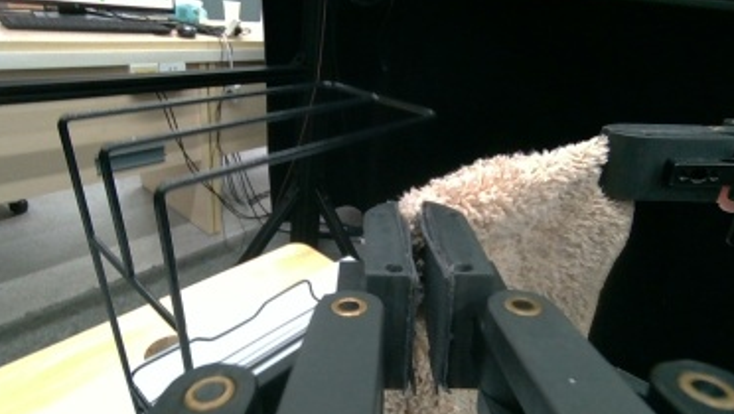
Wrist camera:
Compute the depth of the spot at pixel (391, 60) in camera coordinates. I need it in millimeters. It's 1395 mm away.
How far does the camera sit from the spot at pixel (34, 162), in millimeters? Maybe 1188 mm.
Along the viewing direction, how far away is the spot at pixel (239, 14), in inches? 79.5 in from the camera.
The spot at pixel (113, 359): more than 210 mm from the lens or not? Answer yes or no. yes
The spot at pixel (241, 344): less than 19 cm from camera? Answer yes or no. no
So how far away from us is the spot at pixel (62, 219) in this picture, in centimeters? It's about 168.6 cm away.
